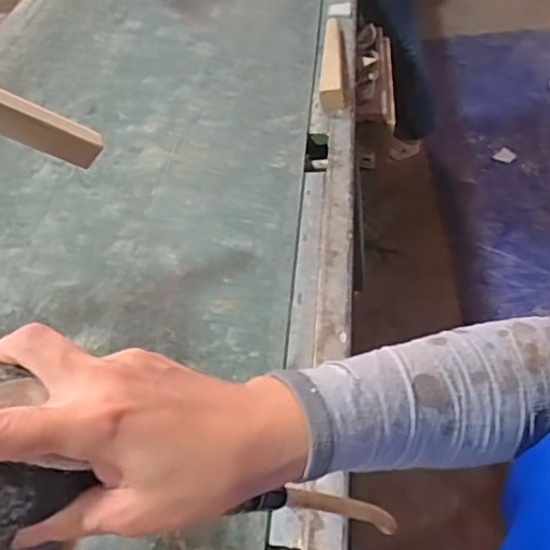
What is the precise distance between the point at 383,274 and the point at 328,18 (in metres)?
0.733

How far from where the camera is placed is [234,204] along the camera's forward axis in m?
1.002

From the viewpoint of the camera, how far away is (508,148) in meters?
2.226

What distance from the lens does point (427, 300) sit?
1.716 meters

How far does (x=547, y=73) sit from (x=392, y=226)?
4.288 feet

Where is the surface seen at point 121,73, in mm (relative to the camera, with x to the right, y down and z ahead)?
(-350, -462, 1363)

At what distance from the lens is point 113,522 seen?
0.846 feet

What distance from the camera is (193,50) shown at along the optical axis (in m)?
1.413

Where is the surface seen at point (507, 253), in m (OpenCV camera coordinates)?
(0.728, -0.067, 1.864)

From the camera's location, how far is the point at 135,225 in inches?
39.58

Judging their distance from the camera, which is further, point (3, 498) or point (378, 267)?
point (378, 267)

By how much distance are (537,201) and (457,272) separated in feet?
1.687

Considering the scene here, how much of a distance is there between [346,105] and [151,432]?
1013 millimetres

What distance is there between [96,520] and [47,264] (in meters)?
0.782

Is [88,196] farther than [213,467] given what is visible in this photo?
Yes

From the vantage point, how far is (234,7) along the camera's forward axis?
152.0 cm

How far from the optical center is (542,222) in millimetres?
1976

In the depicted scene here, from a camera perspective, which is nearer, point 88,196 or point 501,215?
point 88,196

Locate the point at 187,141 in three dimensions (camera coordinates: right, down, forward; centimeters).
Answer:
(-16.5, -25.5, 113.6)

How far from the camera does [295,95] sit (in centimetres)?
120.2

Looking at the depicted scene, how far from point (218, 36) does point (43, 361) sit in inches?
52.24

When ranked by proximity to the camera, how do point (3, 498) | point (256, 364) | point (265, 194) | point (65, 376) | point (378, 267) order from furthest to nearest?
point (378, 267) → point (265, 194) → point (256, 364) → point (65, 376) → point (3, 498)

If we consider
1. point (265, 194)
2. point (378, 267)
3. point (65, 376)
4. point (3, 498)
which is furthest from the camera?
point (378, 267)
